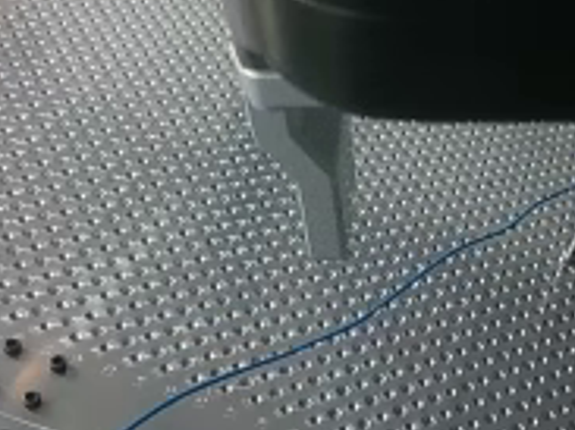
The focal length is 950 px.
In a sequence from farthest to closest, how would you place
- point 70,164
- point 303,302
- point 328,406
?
point 70,164 > point 303,302 > point 328,406

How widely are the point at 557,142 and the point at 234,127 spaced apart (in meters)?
0.32

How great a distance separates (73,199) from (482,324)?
1.025 ft

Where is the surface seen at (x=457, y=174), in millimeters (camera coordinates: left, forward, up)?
(-150, 837, 36)

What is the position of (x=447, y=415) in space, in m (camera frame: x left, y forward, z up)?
(-0.106, 0.631, -0.135)

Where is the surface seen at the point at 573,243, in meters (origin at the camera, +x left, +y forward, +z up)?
(-0.236, 0.768, -0.024)

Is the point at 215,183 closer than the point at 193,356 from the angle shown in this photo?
No

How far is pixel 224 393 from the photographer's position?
2.027 ft

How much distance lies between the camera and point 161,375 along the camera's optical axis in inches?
24.48

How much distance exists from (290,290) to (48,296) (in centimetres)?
16.0

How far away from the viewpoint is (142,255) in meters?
0.70

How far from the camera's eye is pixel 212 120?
83.0cm

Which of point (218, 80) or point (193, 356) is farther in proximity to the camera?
point (218, 80)

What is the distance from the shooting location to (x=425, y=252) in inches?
29.55

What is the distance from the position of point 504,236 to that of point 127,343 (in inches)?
12.68

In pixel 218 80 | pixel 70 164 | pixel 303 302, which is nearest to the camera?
pixel 303 302

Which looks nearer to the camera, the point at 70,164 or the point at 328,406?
the point at 328,406

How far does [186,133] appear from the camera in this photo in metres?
0.81

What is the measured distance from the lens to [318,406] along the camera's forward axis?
62.2cm

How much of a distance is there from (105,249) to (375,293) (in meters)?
0.19

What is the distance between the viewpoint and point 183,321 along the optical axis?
2.156 ft

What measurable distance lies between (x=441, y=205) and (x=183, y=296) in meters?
0.24

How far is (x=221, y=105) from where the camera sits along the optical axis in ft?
2.78
